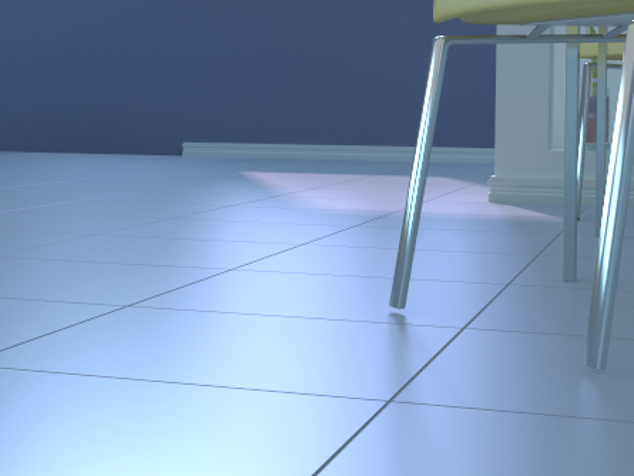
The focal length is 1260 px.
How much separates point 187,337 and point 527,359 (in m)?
0.34

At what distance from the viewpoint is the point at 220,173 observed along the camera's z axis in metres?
4.33

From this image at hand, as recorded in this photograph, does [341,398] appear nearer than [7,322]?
Yes

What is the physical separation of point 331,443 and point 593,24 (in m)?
0.76

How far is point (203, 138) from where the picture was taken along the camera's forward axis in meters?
5.71

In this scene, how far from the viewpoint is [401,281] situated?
4.73 ft

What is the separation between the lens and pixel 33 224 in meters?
2.42

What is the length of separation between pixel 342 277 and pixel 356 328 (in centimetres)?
40

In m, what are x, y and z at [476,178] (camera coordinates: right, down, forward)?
(0.52, -0.20, 4.17)

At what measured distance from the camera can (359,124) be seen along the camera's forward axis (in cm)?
550

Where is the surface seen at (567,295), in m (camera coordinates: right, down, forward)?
(0.31, 0.07, 1.60)

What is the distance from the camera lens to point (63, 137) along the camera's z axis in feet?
19.4

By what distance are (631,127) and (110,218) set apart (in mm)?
1596

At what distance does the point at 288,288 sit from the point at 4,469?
83 centimetres

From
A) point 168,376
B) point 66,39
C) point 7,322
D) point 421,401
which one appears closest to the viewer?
point 421,401

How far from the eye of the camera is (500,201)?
3.15m

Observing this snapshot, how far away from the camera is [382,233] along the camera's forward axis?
7.70ft

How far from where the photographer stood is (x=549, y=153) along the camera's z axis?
3120 millimetres

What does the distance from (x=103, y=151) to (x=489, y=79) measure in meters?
1.82

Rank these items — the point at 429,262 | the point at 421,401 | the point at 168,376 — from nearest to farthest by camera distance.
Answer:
the point at 421,401, the point at 168,376, the point at 429,262

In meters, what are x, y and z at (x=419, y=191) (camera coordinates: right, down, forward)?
(0.12, -0.05, 1.43)

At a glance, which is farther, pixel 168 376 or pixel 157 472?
pixel 168 376

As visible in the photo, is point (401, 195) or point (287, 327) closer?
point (287, 327)
